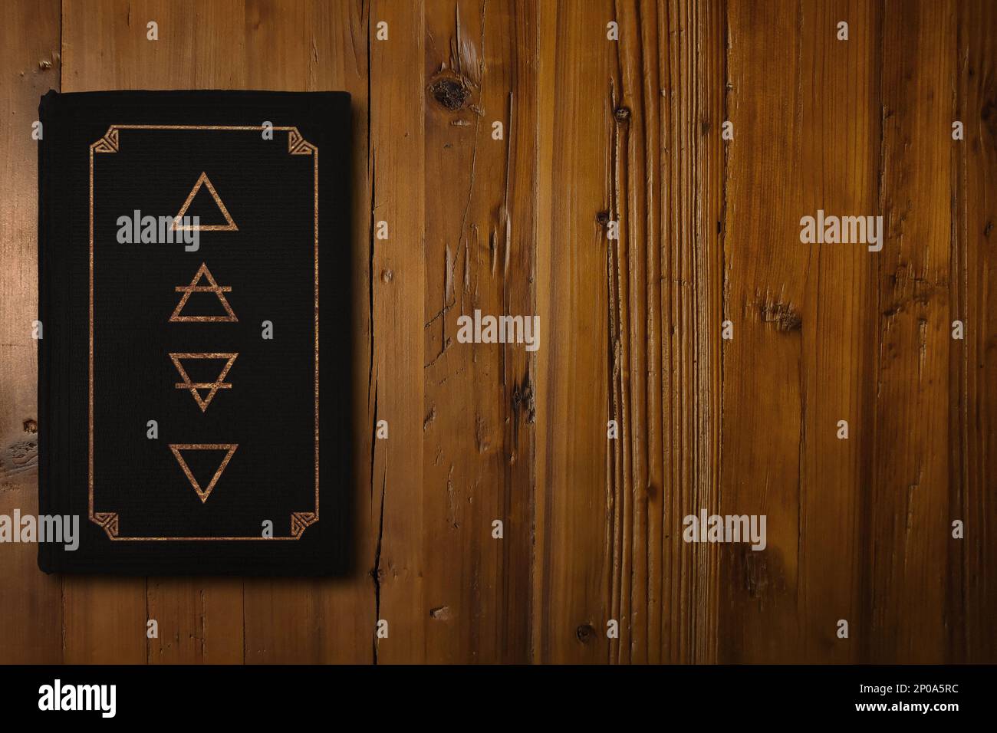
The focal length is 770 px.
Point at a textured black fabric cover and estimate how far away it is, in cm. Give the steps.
Location: (149, 331)
Edges: (193, 92), (202, 570)
Size in the image = √((202 - 193)² + (570 - 92)²) = 478 px
Actual size ≈ 21.0 cm
Distance = focal length · actual size / size in the image = 770 · 21.0 / 478 = 33.8 cm
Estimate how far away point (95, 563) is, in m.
0.34
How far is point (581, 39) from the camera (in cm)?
34.3
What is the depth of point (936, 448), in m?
0.35
